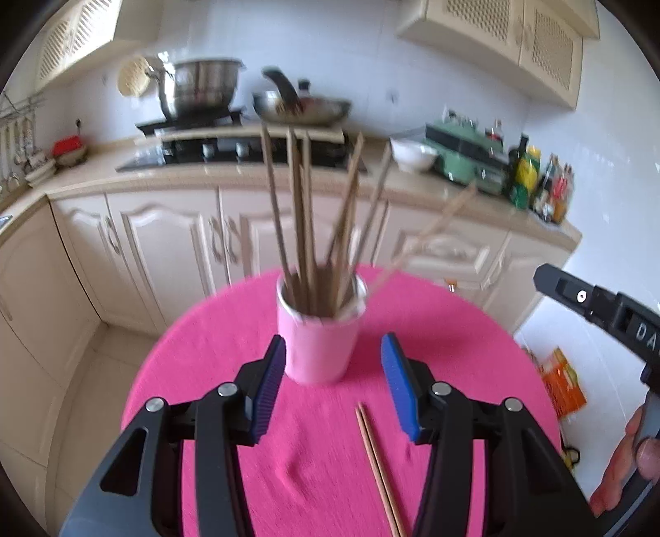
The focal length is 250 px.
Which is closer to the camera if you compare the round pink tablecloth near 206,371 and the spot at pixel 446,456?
the spot at pixel 446,456
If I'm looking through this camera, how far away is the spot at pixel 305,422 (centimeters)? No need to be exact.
around 23 centimeters
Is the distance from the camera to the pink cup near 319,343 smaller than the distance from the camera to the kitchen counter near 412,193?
yep
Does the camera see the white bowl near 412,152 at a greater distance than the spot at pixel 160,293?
nope
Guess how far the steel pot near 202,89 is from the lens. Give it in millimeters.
around 525 millimeters
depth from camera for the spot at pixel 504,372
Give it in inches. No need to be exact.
around 12 inches
